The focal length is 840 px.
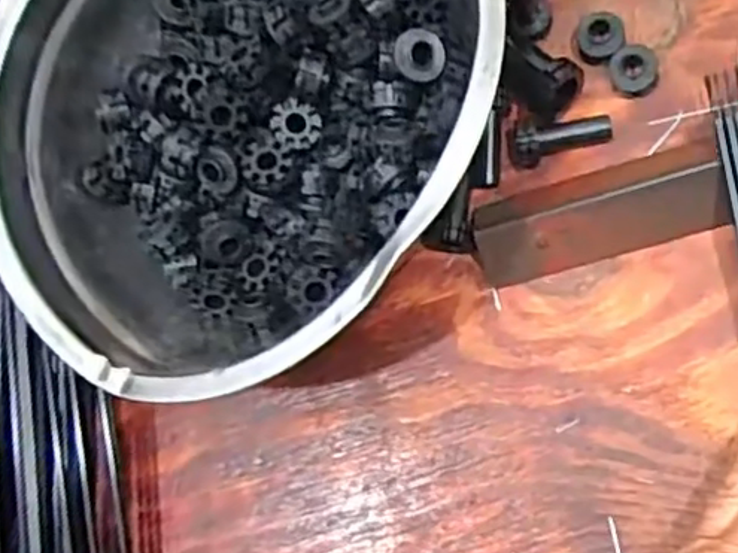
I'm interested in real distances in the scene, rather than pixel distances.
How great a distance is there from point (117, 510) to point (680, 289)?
23.6cm

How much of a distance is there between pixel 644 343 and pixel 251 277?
0.16 m

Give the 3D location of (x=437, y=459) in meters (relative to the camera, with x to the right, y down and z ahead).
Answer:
(0.027, 0.071, 0.321)

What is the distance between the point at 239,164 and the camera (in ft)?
1.09

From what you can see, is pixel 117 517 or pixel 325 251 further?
pixel 117 517

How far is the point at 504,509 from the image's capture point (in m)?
0.31

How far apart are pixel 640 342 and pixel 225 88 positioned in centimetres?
18.3

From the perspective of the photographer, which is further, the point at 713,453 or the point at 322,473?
the point at 322,473

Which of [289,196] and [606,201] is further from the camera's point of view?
[289,196]

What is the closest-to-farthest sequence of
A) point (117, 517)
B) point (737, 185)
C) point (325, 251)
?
point (737, 185)
point (325, 251)
point (117, 517)

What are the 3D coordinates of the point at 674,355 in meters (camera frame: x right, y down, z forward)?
(0.114, 0.030, 0.298)

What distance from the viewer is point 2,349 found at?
35.8 centimetres

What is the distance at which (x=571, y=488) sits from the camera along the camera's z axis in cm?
30.0

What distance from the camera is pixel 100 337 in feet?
1.06

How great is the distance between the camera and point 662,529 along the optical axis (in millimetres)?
286

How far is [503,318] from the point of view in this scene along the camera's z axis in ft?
1.06

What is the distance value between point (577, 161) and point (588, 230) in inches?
1.21

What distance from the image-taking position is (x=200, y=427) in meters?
0.35

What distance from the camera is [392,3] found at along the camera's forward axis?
0.32 metres

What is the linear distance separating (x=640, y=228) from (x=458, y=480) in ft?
0.39

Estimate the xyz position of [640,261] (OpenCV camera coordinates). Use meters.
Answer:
(0.104, -0.006, 0.307)

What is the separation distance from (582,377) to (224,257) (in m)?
0.14

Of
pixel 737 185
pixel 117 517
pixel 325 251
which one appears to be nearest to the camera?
pixel 737 185
